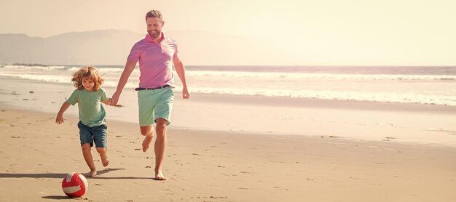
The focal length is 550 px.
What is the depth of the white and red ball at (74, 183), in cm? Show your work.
Opposite edges: (61, 184), (88, 184)
True span ≈ 25.8 cm
Span in pixels = 88 - 61 = 27 px
Distance = focal length × true span / span in pixels = 550 × 25.8 / 27 = 525.6 cm
